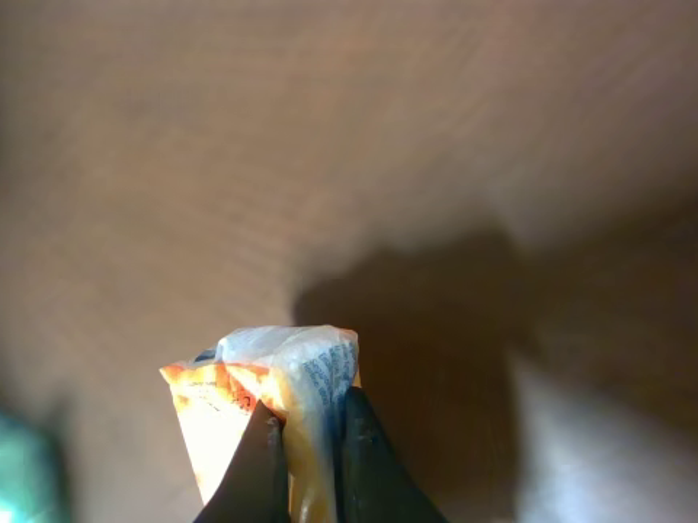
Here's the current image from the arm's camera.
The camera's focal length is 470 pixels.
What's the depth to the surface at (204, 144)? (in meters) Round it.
Approx. 0.16 meters

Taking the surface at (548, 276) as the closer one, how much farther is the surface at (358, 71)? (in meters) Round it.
Approx. 0.02 meters

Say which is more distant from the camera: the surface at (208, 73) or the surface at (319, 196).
The surface at (208, 73)

